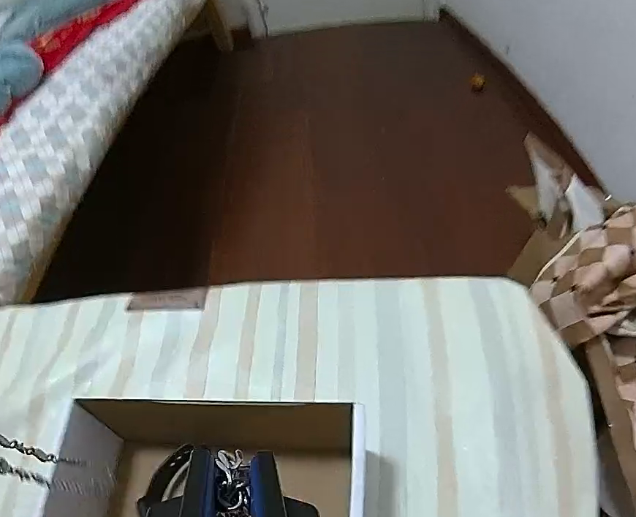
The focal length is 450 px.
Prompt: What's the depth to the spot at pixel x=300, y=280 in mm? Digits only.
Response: 969

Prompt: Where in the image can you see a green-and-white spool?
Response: Can't see any green-and-white spool

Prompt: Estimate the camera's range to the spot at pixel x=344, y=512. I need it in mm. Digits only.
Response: 239

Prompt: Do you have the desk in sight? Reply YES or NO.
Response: YES

